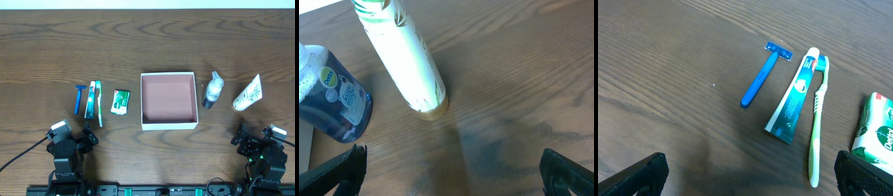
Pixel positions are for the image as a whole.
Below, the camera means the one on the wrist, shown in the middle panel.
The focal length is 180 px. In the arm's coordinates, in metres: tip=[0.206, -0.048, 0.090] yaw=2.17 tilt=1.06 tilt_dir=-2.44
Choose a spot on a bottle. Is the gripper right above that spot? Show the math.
Bottle: pixel (328, 103)
Where the gripper would land: (471, 190)
Offset right in the image ~ -0.138 m
Offset up in the image ~ 0.074 m
Image right, in the arm's axes = (cos(yaw), sin(yaw)) = (cos(2.17), sin(2.17)) = (-0.564, 0.826)
Image up, in the arm's axes = (-sin(yaw), cos(yaw)) = (-0.826, -0.564)
Move = offset right * image right + offset up * image up = -0.138 * (-0.564, 0.826) + 0.074 * (-0.826, -0.564) = (0.017, -0.156) m
Goal = tip + move = (0.206, -0.048) + (0.017, -0.156) = (0.223, -0.204) m
Length of the move = sqrt(0.017**2 + (-0.156)**2) = 0.157 m
Lined up (within 0.02 m)? 0.157 >= 0.02, so no
